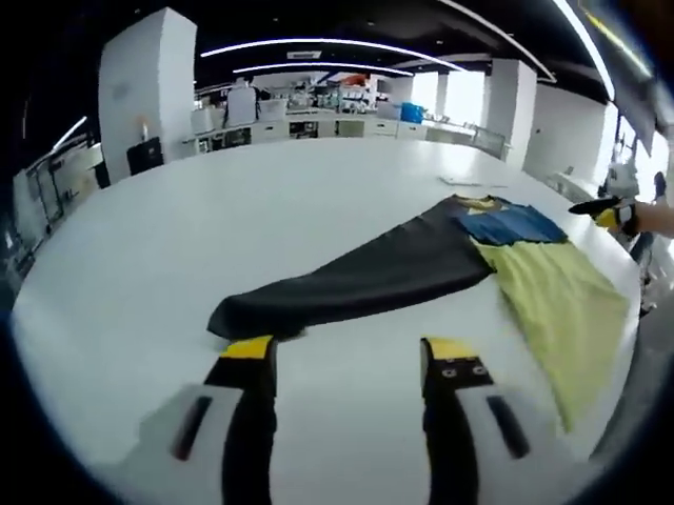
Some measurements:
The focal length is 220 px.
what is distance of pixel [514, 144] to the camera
3.13 m
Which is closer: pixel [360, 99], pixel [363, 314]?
pixel [363, 314]
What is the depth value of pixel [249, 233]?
0.29 m
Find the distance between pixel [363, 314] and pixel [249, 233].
0.20 m
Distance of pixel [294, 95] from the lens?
4.71 m
